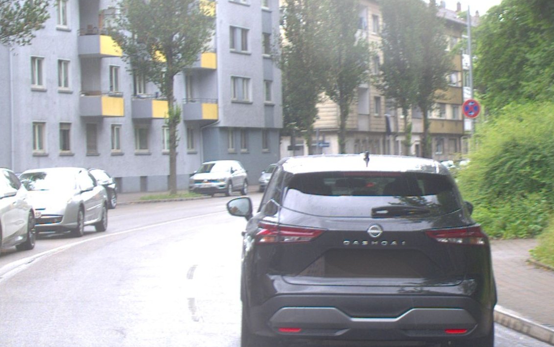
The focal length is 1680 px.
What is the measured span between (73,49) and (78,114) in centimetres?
280

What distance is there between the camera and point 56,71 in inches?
2821

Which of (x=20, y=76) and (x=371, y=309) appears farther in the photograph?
(x=20, y=76)

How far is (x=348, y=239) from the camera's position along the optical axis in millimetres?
11093

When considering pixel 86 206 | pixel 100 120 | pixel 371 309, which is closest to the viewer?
pixel 371 309

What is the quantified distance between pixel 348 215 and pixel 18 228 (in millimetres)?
17312

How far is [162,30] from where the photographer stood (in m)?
69.5

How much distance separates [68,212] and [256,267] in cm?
2330

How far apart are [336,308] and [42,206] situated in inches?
761

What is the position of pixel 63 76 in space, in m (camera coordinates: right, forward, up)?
(-9.10, 71.81, 4.11)

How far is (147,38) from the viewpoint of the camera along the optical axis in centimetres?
7011

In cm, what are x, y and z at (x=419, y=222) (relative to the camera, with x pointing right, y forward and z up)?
(93, 1101, -32)

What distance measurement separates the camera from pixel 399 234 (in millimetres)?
11014

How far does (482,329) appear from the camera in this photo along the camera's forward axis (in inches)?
432

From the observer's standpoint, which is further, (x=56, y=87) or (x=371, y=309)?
(x=56, y=87)

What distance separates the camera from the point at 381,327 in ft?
36.0

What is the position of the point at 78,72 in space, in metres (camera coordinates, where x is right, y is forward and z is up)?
(-8.68, 73.69, 4.40)

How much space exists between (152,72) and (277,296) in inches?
2337

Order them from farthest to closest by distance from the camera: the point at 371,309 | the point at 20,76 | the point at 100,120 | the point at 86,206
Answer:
the point at 100,120 > the point at 20,76 > the point at 86,206 > the point at 371,309

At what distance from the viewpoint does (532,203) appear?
29.2 metres

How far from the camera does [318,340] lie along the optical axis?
35.9 feet

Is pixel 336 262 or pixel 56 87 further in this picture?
pixel 56 87

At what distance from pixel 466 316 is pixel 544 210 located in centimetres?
1833
